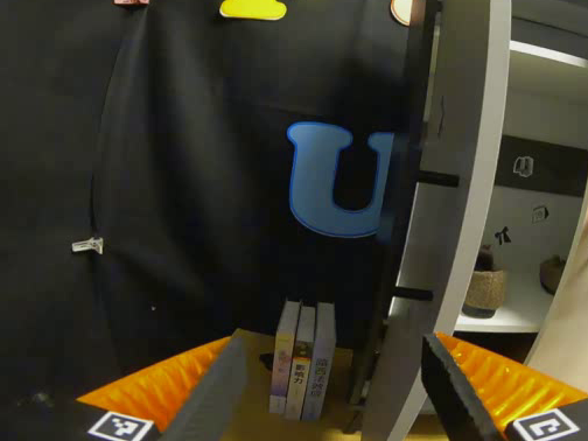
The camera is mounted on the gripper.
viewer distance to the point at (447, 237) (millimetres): 255
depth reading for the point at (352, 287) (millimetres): 1027
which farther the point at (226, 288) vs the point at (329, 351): point at (226, 288)
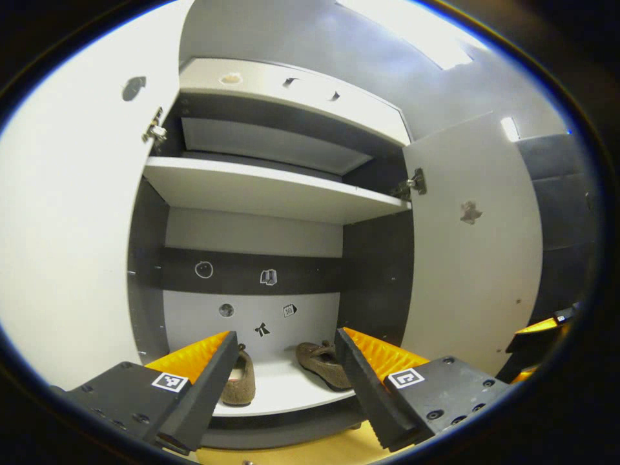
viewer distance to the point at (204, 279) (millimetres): 436
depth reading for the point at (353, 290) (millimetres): 536
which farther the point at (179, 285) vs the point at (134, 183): point at (179, 285)
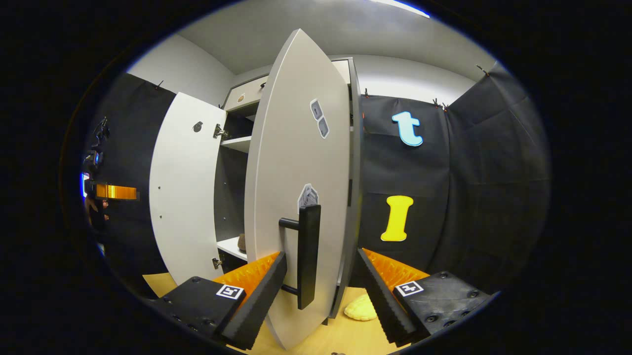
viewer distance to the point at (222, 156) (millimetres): 539
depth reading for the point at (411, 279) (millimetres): 71
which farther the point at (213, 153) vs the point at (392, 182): point at (392, 182)
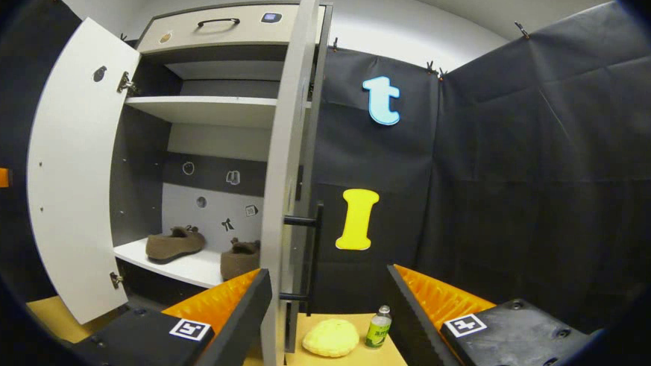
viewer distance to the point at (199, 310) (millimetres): 88
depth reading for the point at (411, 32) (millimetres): 1172
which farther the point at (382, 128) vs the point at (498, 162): point at (382, 128)
